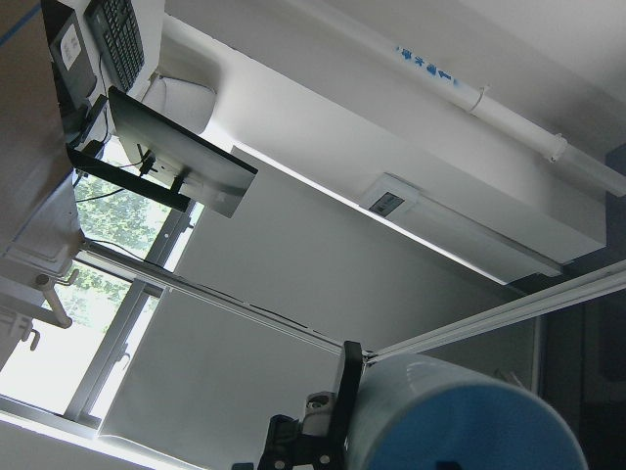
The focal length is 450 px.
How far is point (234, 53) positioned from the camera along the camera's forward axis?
7.042ft

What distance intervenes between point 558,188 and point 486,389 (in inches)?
107.92

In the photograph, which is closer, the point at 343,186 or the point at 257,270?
the point at 257,270

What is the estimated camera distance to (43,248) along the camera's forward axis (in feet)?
3.21

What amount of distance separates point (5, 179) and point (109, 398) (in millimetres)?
1973

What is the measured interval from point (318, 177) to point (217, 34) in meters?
1.01

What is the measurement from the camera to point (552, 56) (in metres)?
2.45

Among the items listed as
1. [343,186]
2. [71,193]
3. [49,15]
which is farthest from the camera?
[343,186]

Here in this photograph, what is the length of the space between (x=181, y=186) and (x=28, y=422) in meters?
1.65

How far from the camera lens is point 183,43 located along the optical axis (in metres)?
2.19

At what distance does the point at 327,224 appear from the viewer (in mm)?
2804

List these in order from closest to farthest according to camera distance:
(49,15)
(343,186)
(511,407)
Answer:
(511,407) < (49,15) < (343,186)

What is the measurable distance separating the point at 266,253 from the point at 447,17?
1.62 meters

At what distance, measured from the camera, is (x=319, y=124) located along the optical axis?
7.866ft

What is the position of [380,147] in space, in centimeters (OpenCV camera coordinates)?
(35.2, -47.8, 240.8)

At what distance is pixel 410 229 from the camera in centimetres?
291.9

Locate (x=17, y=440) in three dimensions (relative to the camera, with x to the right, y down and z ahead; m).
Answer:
(-1.281, 0.875, 1.951)

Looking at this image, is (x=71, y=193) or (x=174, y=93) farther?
(x=174, y=93)

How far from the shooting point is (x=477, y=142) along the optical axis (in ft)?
8.08

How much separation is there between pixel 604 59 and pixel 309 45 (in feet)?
5.10

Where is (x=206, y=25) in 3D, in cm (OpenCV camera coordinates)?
(-49.6, -98.5, 211.5)

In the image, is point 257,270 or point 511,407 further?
point 257,270

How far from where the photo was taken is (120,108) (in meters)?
0.89
